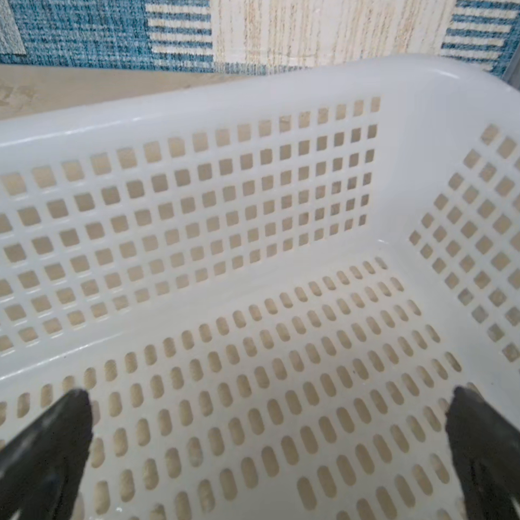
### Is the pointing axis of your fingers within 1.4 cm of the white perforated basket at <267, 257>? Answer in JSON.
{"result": false}

